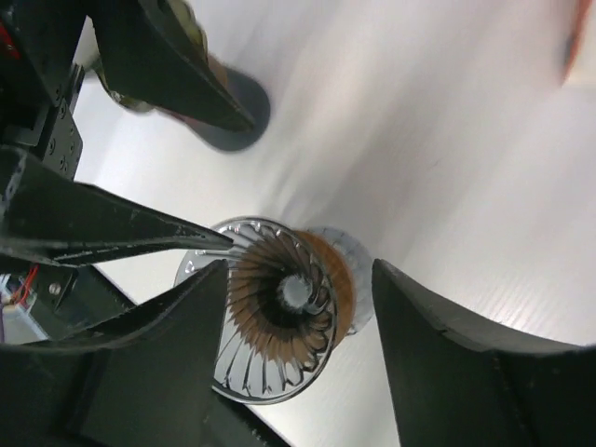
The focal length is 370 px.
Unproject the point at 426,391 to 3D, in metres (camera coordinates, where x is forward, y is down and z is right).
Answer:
(0.085, 0.039, 0.029)

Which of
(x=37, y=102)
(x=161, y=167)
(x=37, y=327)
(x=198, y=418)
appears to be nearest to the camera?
(x=198, y=418)

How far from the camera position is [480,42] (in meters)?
0.327

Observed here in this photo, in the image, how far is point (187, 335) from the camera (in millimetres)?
97

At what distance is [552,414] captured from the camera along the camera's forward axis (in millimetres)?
47

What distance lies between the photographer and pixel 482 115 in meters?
0.322

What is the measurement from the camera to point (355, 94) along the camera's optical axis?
1.202ft

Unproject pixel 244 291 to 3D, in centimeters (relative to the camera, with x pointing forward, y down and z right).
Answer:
(27.3, 5.0, -4.3)

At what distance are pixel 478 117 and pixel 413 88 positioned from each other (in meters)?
0.065

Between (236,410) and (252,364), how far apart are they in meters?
0.195

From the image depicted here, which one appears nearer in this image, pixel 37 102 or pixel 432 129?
pixel 37 102

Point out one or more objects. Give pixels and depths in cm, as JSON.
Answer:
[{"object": "filter", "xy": [257, 279], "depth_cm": 27.7}, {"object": "dripper", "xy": [244, 368], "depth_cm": 23.4}]

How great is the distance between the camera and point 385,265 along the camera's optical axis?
0.438 ft

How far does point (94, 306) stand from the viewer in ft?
1.556

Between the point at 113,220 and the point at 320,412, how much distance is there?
31.1 centimetres

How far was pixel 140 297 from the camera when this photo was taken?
453 mm

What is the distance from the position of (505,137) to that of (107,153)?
1.550ft
